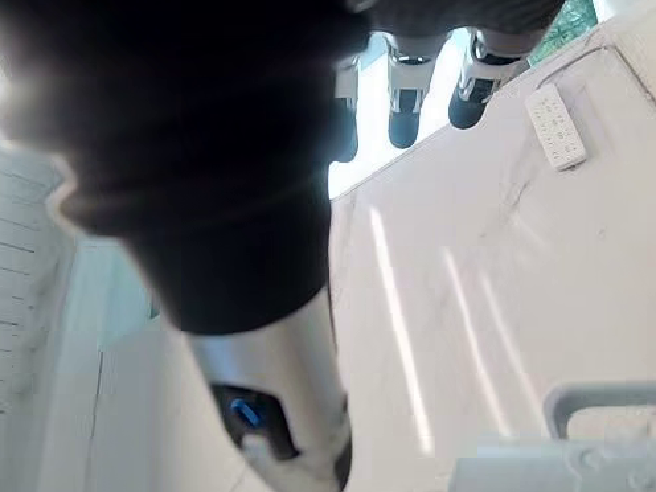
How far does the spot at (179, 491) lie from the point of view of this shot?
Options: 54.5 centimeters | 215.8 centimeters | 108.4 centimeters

108.4 centimeters

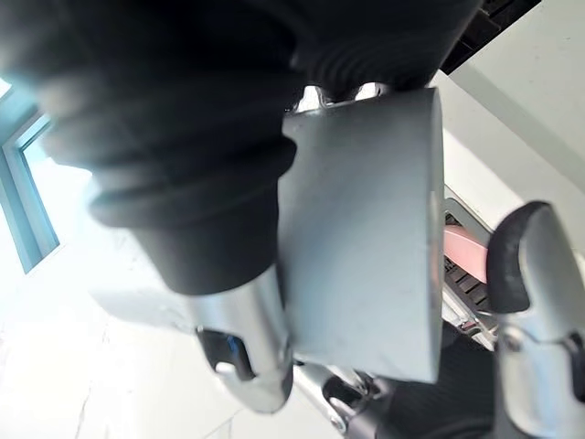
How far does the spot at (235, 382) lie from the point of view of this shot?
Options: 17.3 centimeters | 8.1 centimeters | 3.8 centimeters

8.1 centimeters

